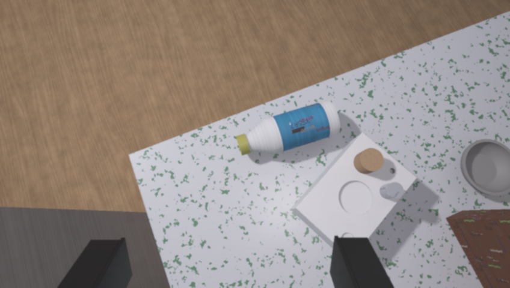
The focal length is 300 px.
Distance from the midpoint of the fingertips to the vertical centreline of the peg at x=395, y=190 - 7.5in
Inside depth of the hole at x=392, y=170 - 0.3in
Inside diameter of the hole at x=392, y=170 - 0.3in
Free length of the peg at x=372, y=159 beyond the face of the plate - 1.0in
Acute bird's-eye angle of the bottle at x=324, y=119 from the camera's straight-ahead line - 69°
